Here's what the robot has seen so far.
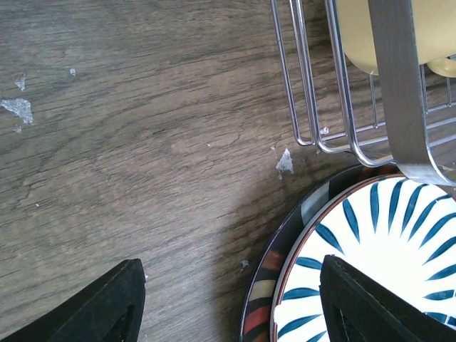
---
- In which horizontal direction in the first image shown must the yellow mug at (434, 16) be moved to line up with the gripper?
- left
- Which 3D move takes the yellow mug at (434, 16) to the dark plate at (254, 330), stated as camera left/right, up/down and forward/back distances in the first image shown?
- left by 0.086 meters, down by 0.178 meters, forward by 0.040 meters
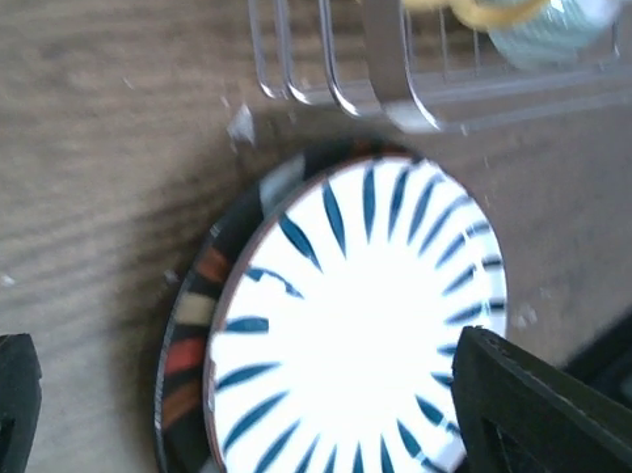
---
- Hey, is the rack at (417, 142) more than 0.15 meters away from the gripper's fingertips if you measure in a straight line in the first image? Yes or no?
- no
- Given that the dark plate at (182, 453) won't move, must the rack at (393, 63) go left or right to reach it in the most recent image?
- left
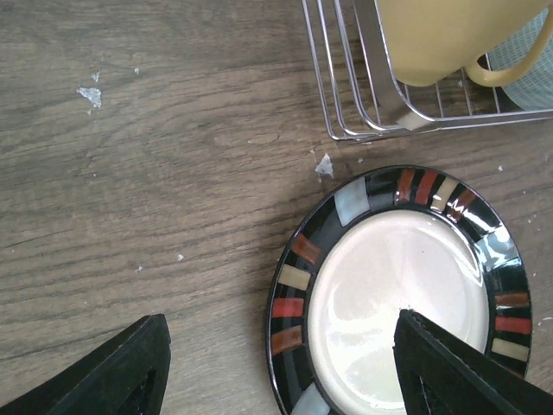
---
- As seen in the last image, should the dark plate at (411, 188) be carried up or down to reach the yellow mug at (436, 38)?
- up
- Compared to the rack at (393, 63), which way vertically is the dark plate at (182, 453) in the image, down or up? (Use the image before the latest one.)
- down
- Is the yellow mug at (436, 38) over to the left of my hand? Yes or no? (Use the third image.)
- no
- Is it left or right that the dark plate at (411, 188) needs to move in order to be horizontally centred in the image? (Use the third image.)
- left
